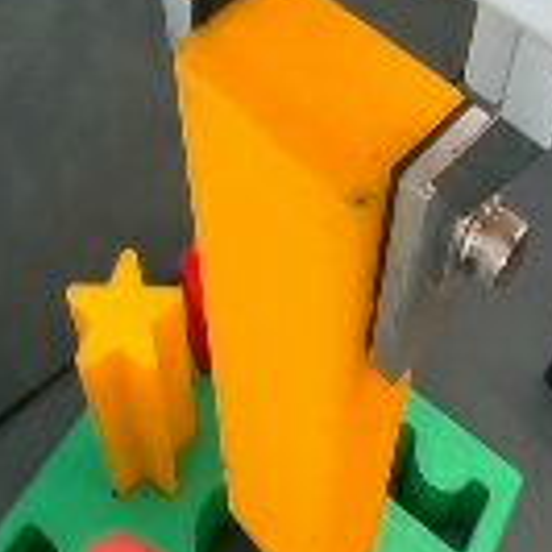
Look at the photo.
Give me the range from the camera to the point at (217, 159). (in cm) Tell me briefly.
Seen from the camera, the point at (217, 159) lies at a depth of 13.7 centimeters.
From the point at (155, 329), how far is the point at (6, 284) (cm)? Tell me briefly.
The point at (6, 284) lies at a distance from the point at (155, 329) of about 18.1 centimeters.
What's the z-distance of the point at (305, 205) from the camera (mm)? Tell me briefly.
In camera coordinates, the point at (305, 205) has a depth of 118 millimeters.
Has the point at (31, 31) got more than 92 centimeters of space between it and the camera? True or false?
false
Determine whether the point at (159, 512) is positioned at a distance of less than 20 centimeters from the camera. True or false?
false
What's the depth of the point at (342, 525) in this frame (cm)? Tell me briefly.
Seen from the camera, the point at (342, 525) lies at a depth of 18.4 centimeters.
